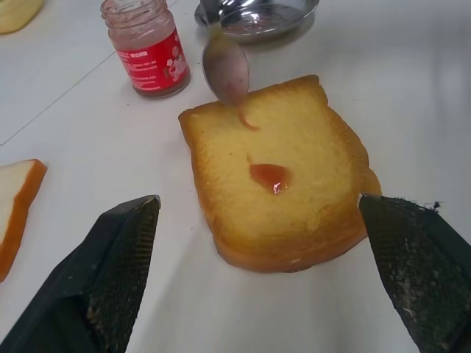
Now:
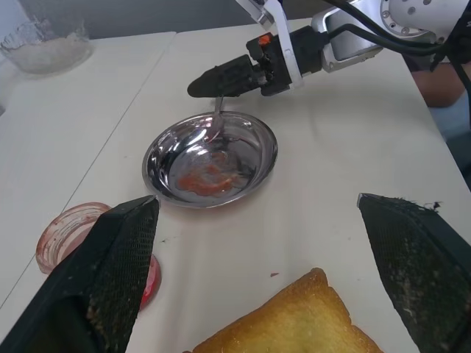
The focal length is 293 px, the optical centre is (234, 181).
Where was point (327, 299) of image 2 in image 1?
[312, 90]
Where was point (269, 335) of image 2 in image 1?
[255, 103]
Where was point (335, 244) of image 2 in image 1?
[342, 80]
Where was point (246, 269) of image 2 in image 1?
[258, 85]
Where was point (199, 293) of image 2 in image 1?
[213, 94]
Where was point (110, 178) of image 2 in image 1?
hidden
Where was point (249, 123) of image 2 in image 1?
out of view
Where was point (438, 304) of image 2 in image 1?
on the gripper
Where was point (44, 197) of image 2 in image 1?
hidden
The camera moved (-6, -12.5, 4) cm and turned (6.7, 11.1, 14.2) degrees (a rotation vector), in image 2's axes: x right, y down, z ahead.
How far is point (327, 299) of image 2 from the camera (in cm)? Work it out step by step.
Same point in image 1: (312, 90)
Lens distortion: small
With the camera's turn undone = (312, 90) rotated by (-6.7, -11.1, -14.2) degrees = (234, 119)
Parallax in y = 119 − 299 = -180 px
Pixels from centre = 119 − 181 = -62 px
Depth = (focal length × move down − pixels from centre × move ahead) / parallax = (293 × (-12.5) − (-62) × 4) / (-180) = (-3662.5 − (-248)) / (-180) = -3414.5 / (-180) = 19.0 cm
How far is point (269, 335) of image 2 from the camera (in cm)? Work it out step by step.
Same point in image 1: (255, 103)
Lens distortion: small
With the camera's turn undone = (255, 103) rotated by (-6.7, -11.1, -14.2) degrees = (183, 142)
Parallax in y = 142 − 335 = -193 px
Pixels from centre = 142 − 181 = -39 px
Depth = (focal length × move down − pixels from centre × move ahead) / parallax = (293 × (-12.5) − (-39) × 4) / (-193) = (-3662.5 − (-156)) / (-193) = -3506.5 / (-193) = 18.2 cm
